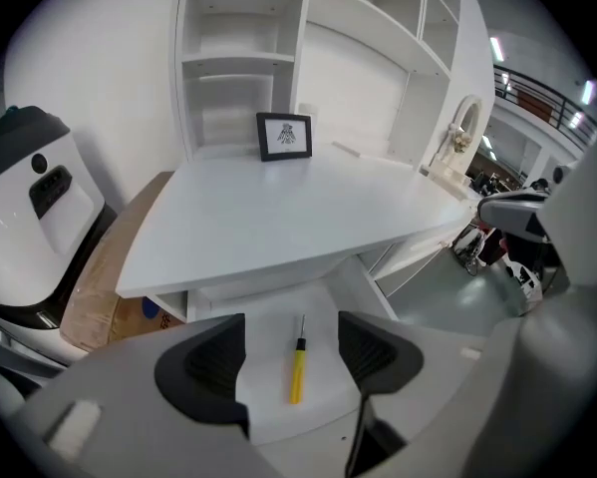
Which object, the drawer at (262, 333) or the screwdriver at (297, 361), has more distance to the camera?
the drawer

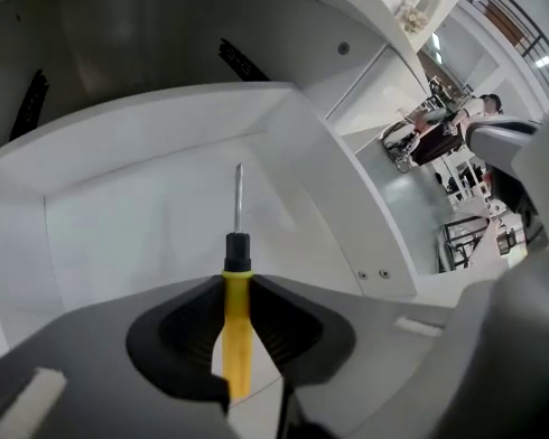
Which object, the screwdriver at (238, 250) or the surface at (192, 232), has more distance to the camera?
the surface at (192, 232)

